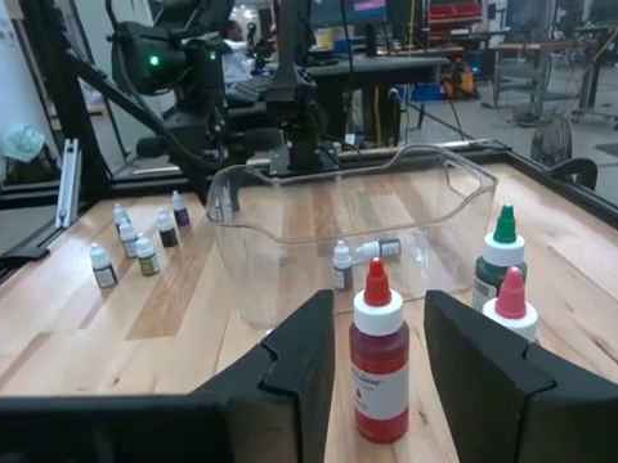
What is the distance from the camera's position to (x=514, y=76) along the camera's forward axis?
9.786ft

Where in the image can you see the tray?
(352, 219)

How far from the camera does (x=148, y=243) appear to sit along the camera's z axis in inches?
18.95

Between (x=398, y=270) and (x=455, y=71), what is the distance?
10.497ft

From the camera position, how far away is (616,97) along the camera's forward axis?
2.817 m

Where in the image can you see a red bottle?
(377, 354)

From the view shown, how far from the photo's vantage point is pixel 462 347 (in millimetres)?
77

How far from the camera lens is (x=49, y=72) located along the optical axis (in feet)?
2.095

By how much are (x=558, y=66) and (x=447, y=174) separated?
3.203m

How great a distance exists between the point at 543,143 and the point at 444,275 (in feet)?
8.988

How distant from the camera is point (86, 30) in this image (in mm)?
3513

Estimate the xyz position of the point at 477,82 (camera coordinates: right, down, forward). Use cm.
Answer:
(129.4, -114.5, 311.7)

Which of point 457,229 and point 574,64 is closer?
point 457,229

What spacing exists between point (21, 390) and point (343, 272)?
0.265 metres

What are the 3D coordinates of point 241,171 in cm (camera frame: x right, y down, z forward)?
(-6.7, -6.0, 42.3)

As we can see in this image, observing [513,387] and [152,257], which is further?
[152,257]

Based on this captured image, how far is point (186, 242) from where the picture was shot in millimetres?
549

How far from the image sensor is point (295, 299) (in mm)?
350

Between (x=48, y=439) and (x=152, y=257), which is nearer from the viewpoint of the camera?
(x=48, y=439)
